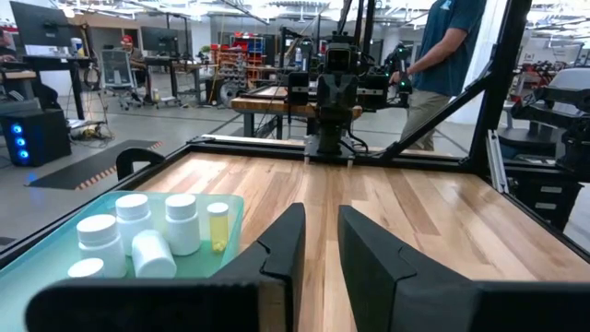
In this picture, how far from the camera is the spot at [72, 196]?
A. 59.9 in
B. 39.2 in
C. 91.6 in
C
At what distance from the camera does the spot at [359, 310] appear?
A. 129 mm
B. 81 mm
B
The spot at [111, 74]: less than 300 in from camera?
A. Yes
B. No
A
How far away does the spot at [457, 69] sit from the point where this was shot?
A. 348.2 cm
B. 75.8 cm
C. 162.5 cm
C
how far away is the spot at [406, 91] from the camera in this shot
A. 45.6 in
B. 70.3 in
B
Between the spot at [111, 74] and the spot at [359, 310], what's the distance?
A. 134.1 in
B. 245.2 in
B
